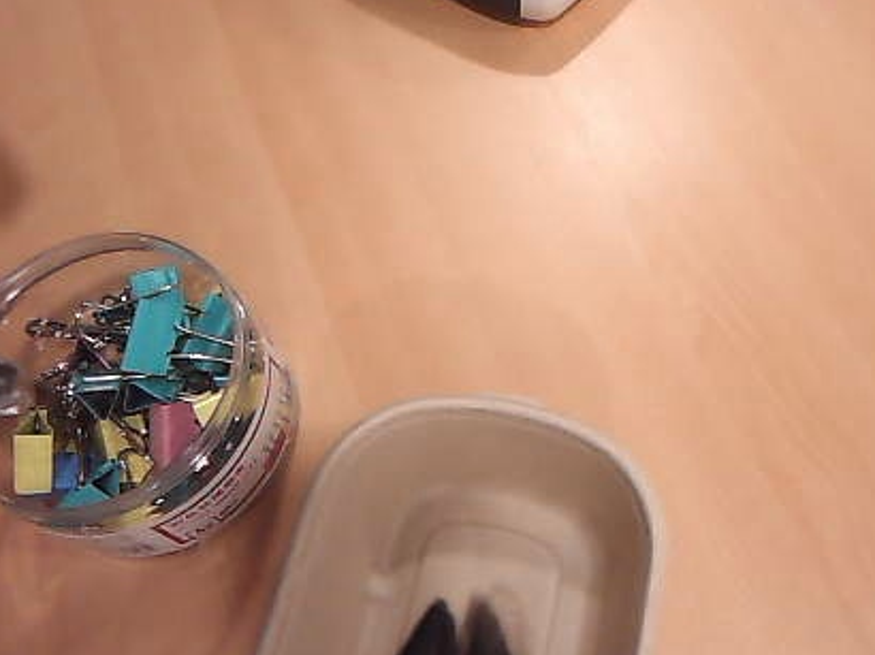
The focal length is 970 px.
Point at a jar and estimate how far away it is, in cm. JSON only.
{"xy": [126, 391], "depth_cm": 34.0}
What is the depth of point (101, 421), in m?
0.34
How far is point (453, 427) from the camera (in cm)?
32.7
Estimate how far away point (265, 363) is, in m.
0.34
